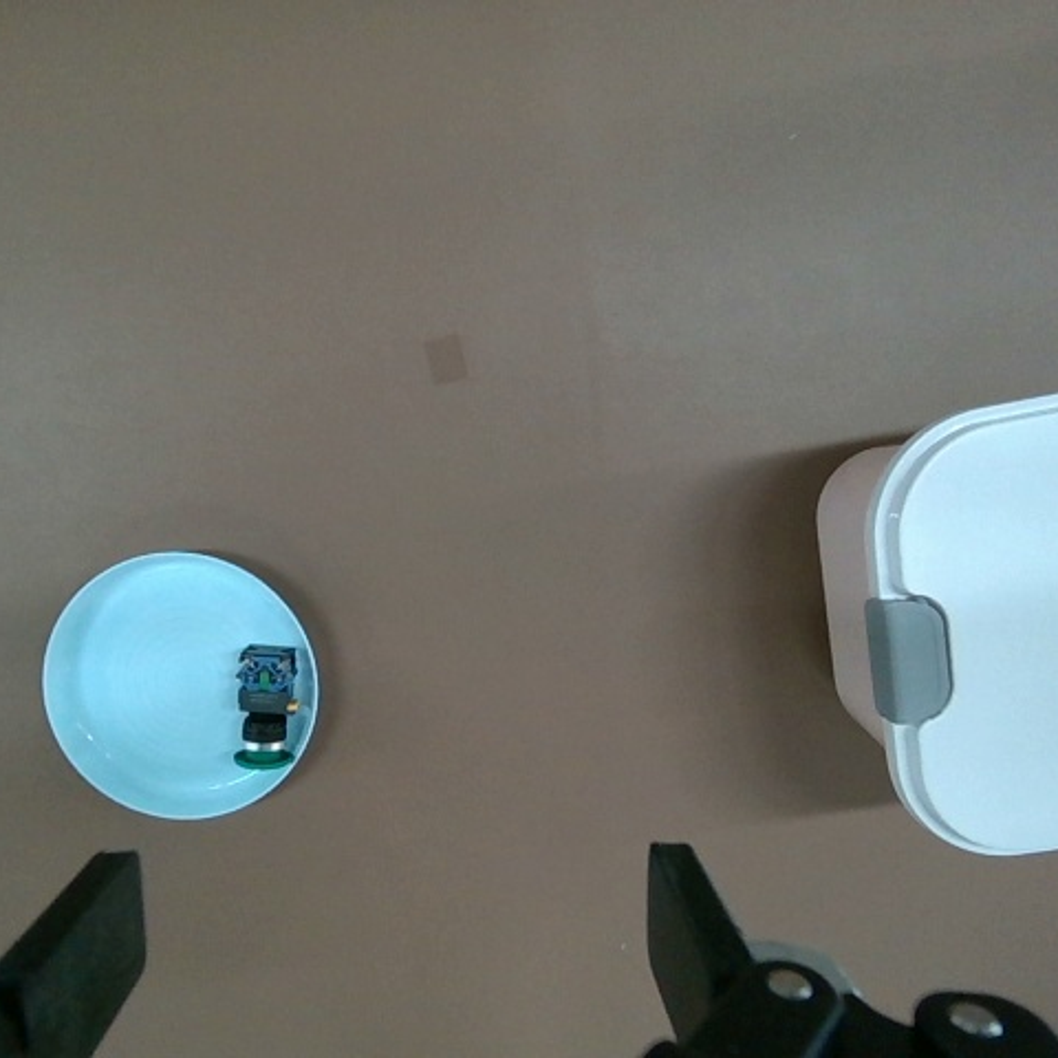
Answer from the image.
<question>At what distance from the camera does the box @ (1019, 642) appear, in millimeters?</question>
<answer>Depth: 422 mm.</answer>
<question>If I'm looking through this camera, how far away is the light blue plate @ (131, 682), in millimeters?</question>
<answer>Close to 585 mm.</answer>
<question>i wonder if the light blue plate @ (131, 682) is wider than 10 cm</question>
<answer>yes</answer>
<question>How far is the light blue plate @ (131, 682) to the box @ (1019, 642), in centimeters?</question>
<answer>About 53.2 cm.</answer>
